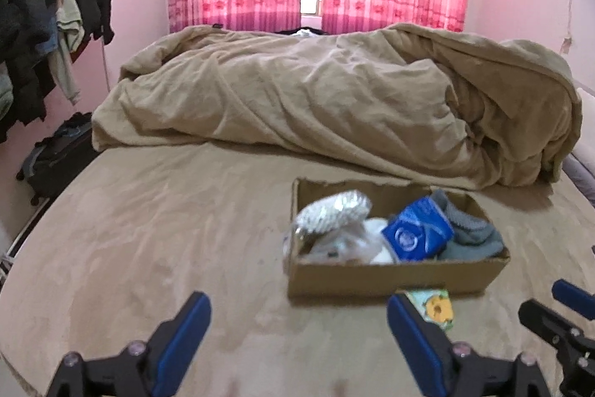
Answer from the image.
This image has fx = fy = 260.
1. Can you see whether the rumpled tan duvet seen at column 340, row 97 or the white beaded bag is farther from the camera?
The rumpled tan duvet.
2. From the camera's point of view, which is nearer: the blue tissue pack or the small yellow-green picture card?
The small yellow-green picture card.
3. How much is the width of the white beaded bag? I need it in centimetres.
3.3 cm.
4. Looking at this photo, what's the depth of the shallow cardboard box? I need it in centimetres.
23.0 cm.
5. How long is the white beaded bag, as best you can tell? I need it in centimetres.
8.0 cm.
